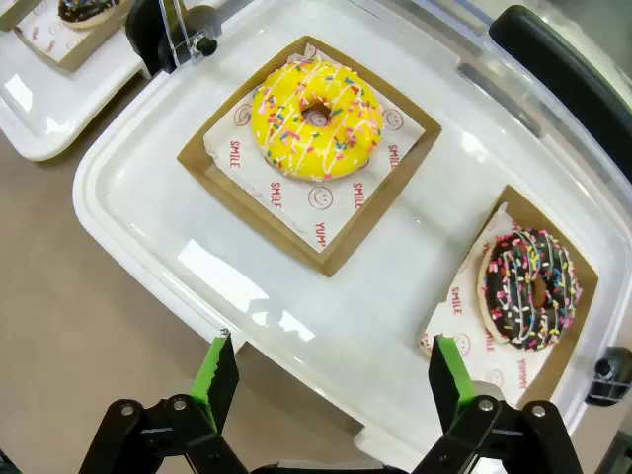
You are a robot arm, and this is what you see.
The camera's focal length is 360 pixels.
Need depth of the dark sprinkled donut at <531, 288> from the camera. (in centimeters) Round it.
It's roughly 23 centimeters from the lens.
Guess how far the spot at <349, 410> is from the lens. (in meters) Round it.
Roughly 0.22 meters.
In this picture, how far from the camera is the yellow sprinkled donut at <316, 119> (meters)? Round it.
It's roughly 0.25 meters from the lens.
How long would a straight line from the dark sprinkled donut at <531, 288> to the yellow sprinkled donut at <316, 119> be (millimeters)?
Approximately 199 millimeters.
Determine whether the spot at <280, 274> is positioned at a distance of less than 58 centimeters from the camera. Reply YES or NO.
YES
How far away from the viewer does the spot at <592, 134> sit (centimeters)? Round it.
The spot at <592, 134> sits about 8 centimeters away.
